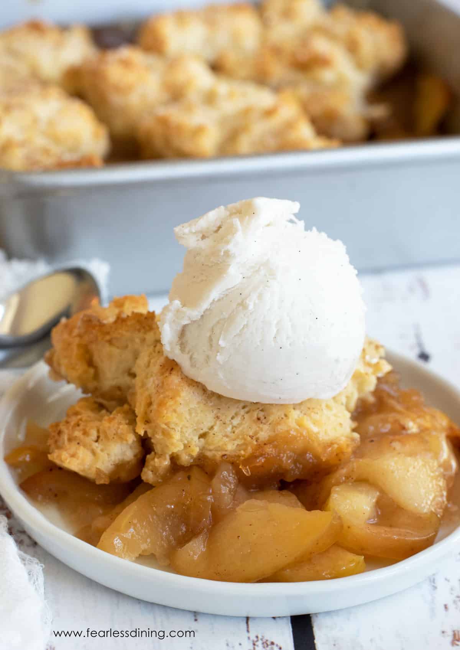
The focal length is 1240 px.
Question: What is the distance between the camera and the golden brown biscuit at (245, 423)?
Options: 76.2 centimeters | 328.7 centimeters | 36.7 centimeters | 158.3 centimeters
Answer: 36.7 centimeters

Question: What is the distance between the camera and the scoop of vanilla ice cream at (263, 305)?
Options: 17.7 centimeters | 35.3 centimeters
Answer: 35.3 centimeters

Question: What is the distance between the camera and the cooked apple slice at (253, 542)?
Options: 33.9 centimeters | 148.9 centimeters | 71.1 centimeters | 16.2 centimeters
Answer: 33.9 centimeters

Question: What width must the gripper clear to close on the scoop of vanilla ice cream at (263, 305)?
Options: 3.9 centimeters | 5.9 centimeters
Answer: 5.9 centimeters

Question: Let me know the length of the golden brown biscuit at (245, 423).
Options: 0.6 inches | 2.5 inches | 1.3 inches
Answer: 2.5 inches

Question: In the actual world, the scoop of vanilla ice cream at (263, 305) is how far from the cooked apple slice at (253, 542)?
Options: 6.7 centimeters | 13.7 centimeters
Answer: 6.7 centimeters

